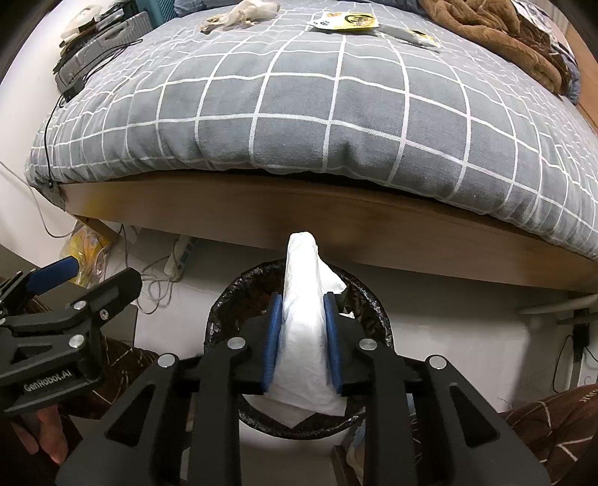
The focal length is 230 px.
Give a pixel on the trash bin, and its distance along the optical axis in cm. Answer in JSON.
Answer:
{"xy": [224, 310], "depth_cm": 33.2}

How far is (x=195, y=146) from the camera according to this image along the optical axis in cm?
15.4

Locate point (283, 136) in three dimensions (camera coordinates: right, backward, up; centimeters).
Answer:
(-1.3, -13.6, 6.9)

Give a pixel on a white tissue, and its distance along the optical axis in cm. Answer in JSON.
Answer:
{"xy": [304, 299], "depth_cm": 10.5}

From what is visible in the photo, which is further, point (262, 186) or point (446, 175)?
point (262, 186)

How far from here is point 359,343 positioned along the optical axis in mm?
78

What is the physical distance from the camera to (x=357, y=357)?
0.07 meters

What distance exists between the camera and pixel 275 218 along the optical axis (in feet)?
0.86

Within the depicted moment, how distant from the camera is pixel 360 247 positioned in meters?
0.29

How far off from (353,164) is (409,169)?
0.04 metres

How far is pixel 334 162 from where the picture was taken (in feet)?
0.48

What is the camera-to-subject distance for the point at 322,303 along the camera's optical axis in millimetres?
110

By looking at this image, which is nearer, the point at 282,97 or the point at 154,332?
the point at 282,97

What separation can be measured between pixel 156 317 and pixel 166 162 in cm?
59.4

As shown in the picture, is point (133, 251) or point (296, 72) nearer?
point (296, 72)

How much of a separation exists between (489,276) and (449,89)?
0.33 metres

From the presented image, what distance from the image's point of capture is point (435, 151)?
4.93 inches

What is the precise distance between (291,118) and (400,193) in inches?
4.64

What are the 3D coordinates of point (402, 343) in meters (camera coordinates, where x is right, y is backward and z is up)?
(0.253, -0.519, -0.258)
